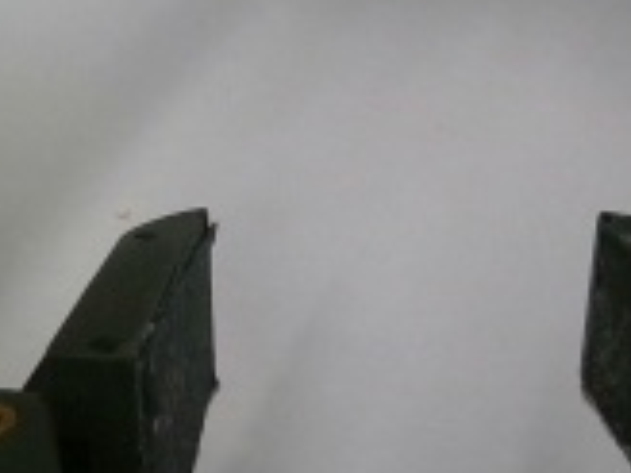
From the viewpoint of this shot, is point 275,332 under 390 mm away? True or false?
true
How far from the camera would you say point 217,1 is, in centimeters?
It's about 20.6 cm away.
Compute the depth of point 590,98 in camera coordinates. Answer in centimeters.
Roughly 21.7 cm from the viewpoint.
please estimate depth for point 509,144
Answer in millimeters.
Point 509,144 sits about 205 mm away.
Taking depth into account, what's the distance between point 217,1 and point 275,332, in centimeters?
It comes to 8.6 cm.
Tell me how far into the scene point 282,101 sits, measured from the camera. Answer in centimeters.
Roughly 19.6 cm.
